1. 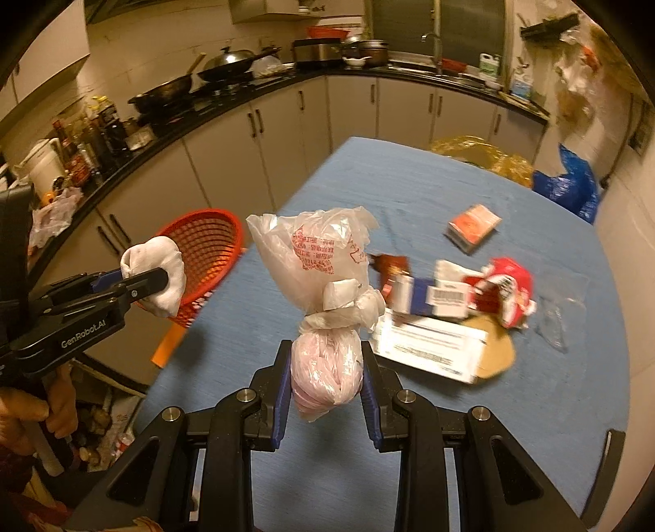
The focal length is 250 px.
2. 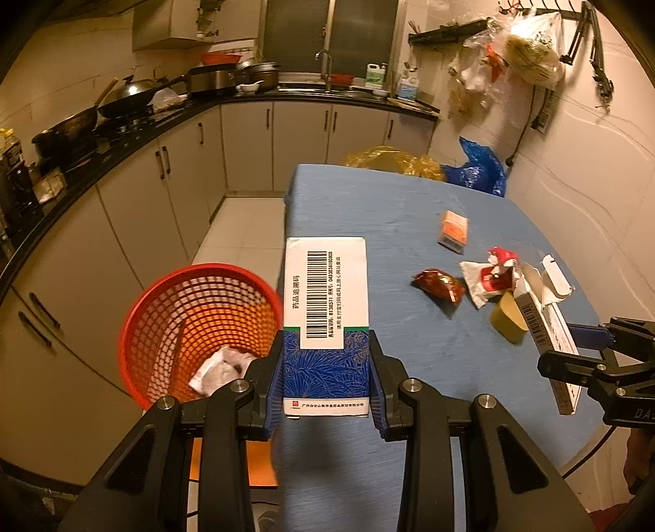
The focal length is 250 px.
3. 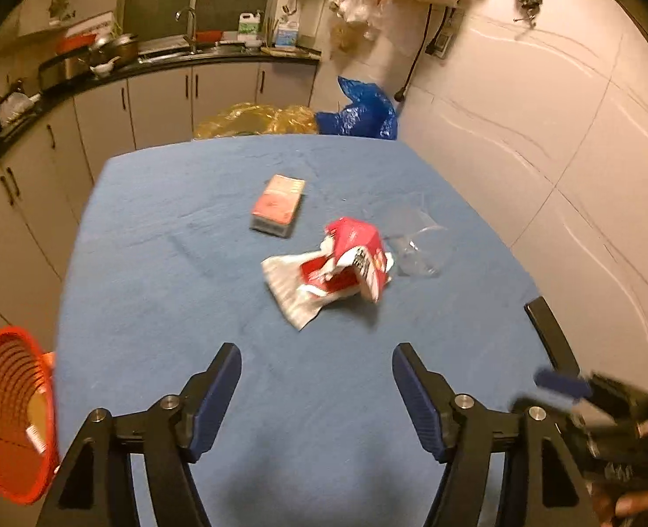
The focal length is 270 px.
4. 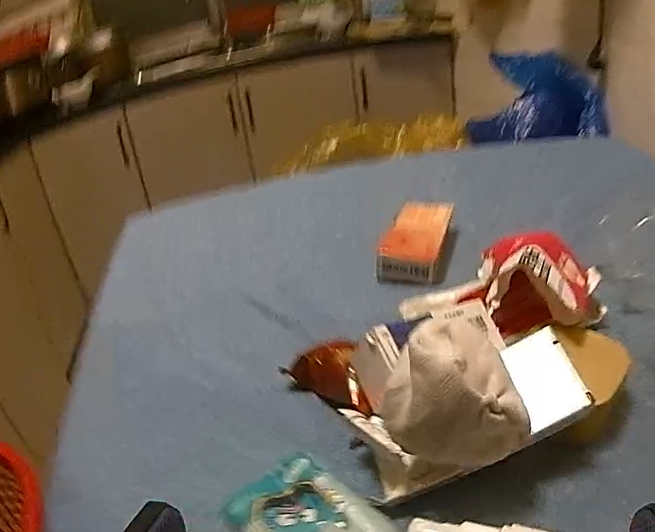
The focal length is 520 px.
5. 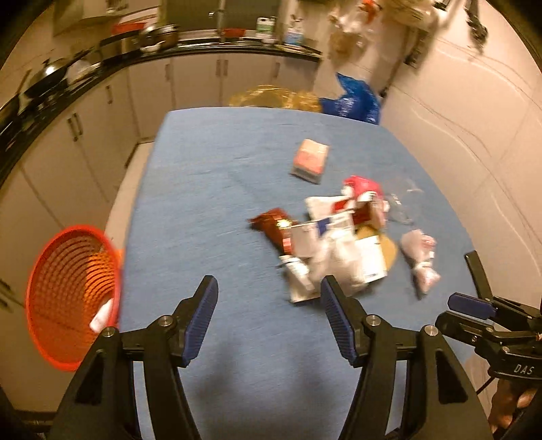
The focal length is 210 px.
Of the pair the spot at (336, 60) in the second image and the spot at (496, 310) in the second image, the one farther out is the spot at (336, 60) in the second image.
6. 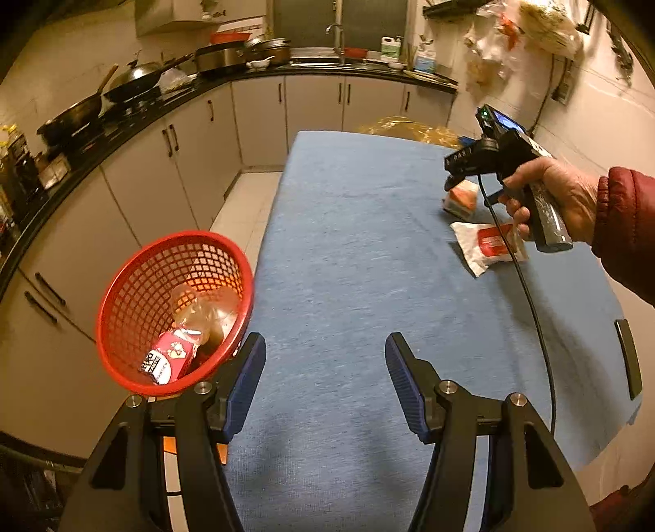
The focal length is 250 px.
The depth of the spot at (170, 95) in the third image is 42 inches.
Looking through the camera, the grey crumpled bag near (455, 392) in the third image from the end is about 8 inches away.
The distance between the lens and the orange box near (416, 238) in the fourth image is 16 inches.
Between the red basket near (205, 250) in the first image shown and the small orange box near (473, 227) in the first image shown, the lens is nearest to the small orange box.
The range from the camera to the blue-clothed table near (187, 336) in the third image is 9 inches.
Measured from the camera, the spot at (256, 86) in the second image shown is 51 inches away.
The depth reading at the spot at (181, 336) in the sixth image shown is 10 inches.
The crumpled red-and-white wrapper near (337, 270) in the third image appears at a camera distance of 10 inches.
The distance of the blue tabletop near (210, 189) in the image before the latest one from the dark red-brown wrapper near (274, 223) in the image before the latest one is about 5 inches.
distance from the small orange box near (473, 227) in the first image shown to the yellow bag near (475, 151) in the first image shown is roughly 32 inches
